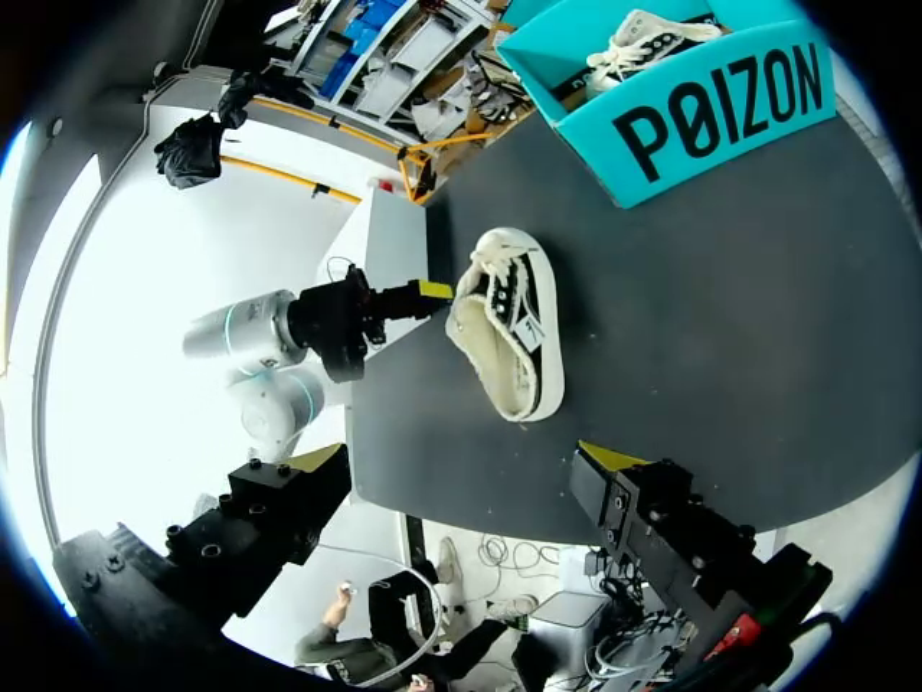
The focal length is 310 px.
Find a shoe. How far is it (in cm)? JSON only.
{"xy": [500, 323], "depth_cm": 31.2}
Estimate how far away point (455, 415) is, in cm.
47.2
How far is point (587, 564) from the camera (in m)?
0.752
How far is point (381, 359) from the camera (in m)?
0.700
